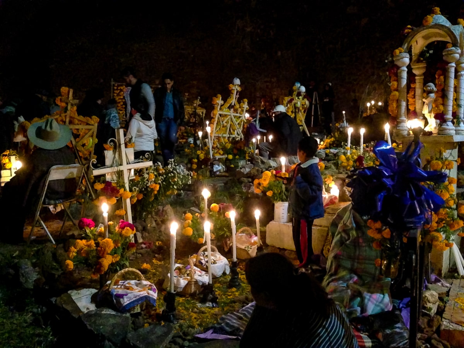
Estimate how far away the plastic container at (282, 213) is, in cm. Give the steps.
Endpoints: (281, 201), (281, 222)
Physical size ~ 26.3 cm
Apparent size = 222 - 201 = 21 px
Focal length ~ 390 px
Depth = focal length * physical size / apparent size = 390 * 26.3 / 21 = 488.4 cm
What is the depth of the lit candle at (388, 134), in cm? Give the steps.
Endpoints: (387, 122), (389, 145)
Physical size ~ 30.2 cm
Apparent size = sqrt((389 - 387)**2 + (145 - 122)**2) = 23 px
Depth = focal length * physical size / apparent size = 390 * 30.2 / 23 = 512.1 cm
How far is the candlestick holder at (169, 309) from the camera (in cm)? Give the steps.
Endpoints: (169, 291), (169, 322)
Physical size ~ 25.2 cm
Apparent size = 322 - 291 = 31 px
Depth = focal length * physical size / apparent size = 390 * 25.2 / 31 = 317.0 cm
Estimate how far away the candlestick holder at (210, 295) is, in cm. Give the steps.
Endpoints: (209, 283), (209, 306)
Physical size ~ 20.6 cm
Apparent size = 306 - 283 = 23 px
Depth = focal length * physical size / apparent size = 390 * 20.6 / 23 = 349.3 cm
